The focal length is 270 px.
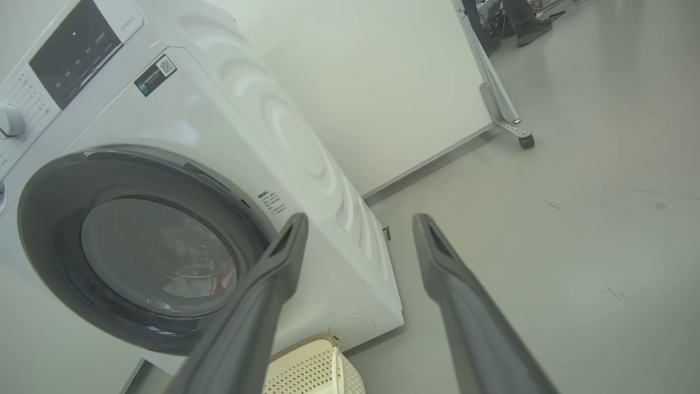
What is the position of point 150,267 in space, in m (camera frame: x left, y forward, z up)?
(0.413, 0.556, -0.153)

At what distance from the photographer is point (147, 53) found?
33.2 centimetres

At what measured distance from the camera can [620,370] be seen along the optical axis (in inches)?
13.75

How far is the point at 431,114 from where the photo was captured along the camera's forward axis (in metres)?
0.933

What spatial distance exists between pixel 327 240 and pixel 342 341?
0.270 meters

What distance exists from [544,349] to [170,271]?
0.720 m

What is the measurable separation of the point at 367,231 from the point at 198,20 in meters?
0.562

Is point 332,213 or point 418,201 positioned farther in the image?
point 418,201

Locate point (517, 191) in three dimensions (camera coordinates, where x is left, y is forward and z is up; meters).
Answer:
(-0.464, 0.729, 0.008)

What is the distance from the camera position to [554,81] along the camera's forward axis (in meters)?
1.051

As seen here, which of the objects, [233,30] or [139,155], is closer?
[139,155]

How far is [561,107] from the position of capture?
89.5cm

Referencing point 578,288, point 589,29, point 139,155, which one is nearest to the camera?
point 139,155

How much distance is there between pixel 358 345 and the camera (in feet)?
1.970

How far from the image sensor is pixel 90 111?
1.174 feet

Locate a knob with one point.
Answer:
(11, 121)

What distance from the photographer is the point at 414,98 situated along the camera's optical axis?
2.961ft

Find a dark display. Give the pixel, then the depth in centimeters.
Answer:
[74,52], 33.1 centimeters

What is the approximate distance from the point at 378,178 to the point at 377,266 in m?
0.483
